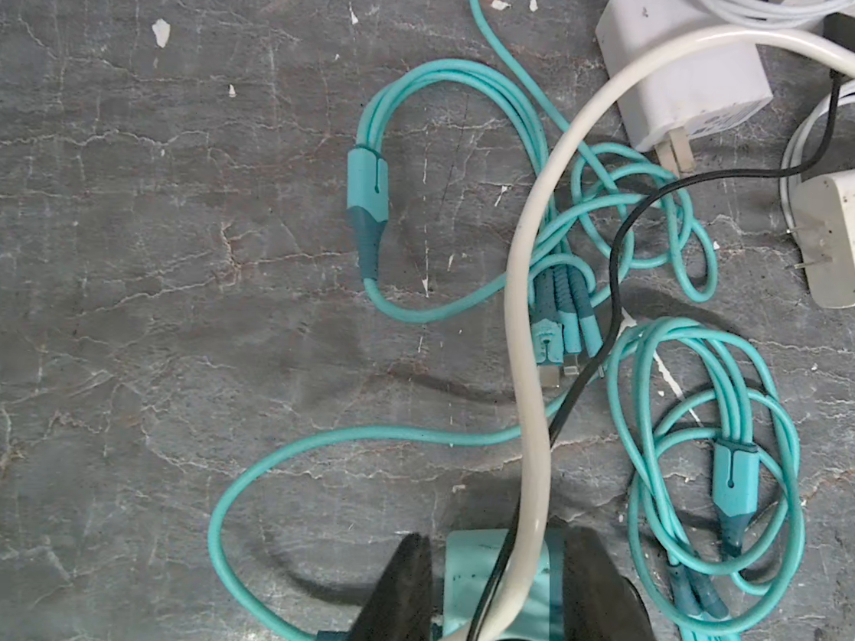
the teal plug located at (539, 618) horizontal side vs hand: Right.
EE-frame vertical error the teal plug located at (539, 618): Down: 0.07 meters.
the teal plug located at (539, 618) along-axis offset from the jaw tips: 0.03 meters.
